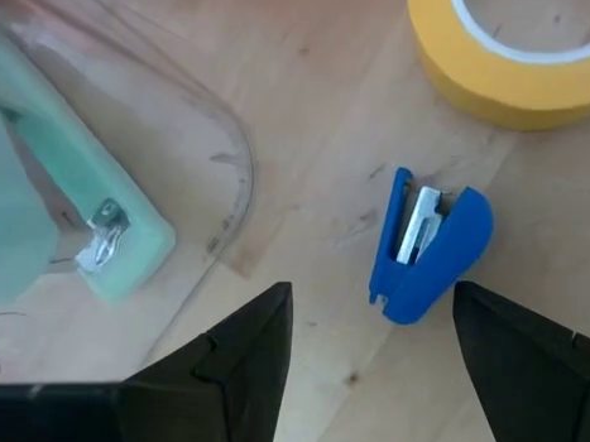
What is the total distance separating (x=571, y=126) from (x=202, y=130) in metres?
0.108

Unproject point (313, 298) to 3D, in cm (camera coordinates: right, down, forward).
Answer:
(0.6, 2.4, 12.5)

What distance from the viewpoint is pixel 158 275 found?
0.475 feet

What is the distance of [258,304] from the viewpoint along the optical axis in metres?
0.091

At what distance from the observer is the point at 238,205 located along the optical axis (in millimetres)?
133

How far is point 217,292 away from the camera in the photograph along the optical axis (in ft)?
0.449

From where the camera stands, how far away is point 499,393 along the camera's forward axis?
78 mm

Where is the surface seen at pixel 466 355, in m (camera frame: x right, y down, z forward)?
(0.041, 0.032, 0.093)

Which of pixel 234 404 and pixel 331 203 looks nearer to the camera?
pixel 234 404

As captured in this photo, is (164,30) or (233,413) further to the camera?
(164,30)

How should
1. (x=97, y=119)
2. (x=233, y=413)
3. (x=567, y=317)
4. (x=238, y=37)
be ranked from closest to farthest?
(x=233, y=413)
(x=567, y=317)
(x=238, y=37)
(x=97, y=119)

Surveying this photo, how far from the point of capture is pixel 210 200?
0.448 ft

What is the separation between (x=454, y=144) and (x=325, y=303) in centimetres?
6.0

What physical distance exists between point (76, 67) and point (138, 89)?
29 mm

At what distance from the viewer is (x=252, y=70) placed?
130mm

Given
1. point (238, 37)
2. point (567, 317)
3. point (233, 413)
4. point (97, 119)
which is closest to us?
point (233, 413)

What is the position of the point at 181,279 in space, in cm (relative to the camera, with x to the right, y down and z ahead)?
(-3.8, 2.0, 14.2)

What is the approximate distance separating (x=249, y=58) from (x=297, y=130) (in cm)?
2.8

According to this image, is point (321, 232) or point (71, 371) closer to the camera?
point (321, 232)

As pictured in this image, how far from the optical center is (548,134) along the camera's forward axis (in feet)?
0.330

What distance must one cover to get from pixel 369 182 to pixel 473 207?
32 mm

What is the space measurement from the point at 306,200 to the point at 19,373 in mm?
138

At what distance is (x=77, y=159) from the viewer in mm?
140
